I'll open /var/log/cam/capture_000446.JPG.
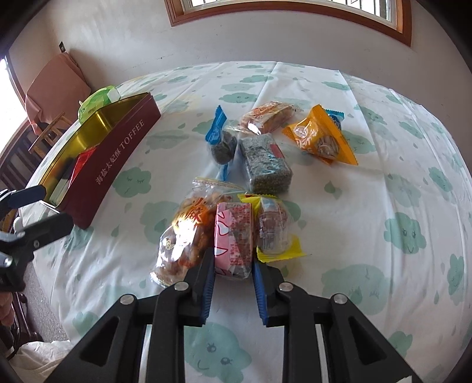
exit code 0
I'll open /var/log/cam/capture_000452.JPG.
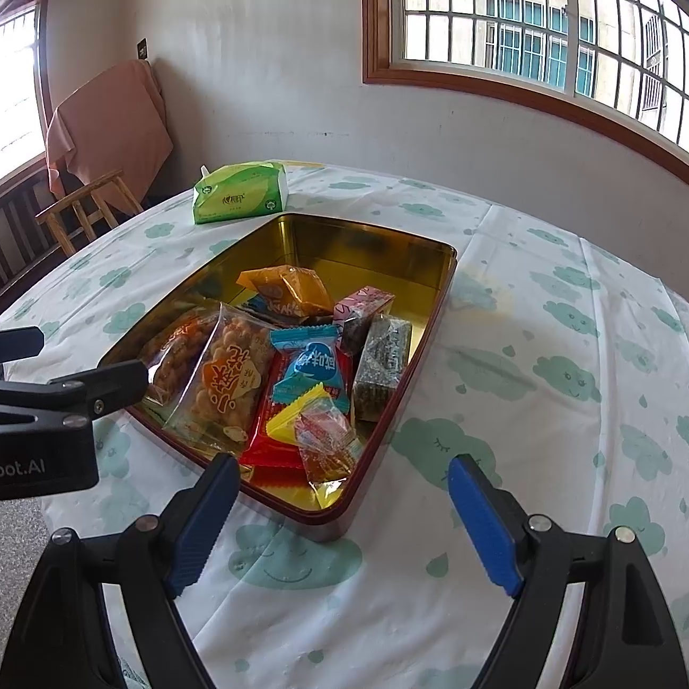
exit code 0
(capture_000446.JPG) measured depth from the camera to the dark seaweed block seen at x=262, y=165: 14.5 centimetres
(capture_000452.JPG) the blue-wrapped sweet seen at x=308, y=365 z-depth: 17.5 centimetres
